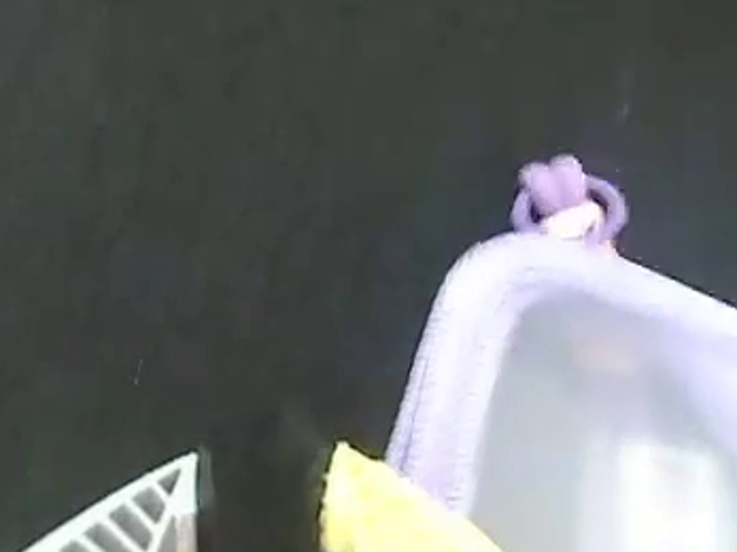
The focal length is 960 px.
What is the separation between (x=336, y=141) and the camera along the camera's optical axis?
196 mm

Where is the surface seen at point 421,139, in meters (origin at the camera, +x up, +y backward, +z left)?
(0.029, -0.204, -0.011)

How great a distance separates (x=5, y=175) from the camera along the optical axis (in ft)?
0.555

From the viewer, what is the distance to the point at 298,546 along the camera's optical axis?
0.181 metres

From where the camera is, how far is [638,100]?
22.7 cm

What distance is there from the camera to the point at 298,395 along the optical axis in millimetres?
185

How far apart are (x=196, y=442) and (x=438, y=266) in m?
0.062

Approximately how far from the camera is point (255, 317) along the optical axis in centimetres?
18.4

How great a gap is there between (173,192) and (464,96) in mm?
68

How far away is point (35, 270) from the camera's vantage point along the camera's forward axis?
0.169 metres

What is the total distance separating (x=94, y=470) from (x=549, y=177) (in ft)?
0.362

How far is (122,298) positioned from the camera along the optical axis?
6.87 inches

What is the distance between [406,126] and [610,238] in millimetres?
50

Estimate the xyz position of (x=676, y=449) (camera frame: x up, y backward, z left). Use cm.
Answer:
(-3.3, -19.4, -5.8)

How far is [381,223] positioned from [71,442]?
0.075 metres

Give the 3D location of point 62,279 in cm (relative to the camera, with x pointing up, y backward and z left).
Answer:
(-0.1, -17.1, 5.6)

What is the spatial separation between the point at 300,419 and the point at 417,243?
0.145ft

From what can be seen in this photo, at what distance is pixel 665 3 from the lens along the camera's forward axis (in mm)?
234
